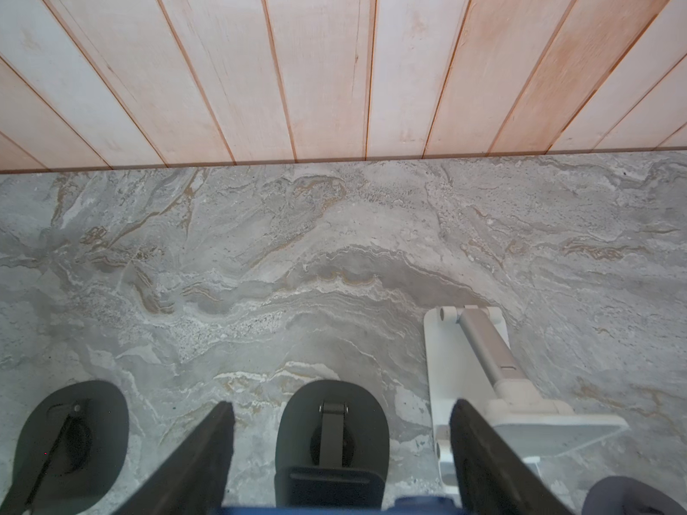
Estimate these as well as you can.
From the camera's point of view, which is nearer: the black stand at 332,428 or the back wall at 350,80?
the black stand
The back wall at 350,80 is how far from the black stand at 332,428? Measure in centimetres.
around 25.6 cm
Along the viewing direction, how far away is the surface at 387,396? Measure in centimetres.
around 22.5 cm
